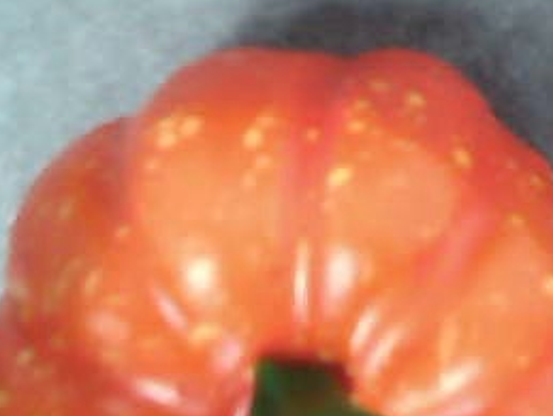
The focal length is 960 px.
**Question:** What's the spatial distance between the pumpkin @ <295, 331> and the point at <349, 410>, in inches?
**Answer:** 0.4 in

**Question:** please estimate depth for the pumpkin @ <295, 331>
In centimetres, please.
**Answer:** 9.6 cm

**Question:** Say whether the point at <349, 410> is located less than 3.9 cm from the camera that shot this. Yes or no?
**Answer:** No

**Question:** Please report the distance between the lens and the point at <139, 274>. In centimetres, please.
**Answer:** 10.0 cm

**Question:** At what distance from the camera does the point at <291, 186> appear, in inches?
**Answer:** 3.9 in

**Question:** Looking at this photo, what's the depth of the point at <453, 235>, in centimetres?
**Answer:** 9.8 cm

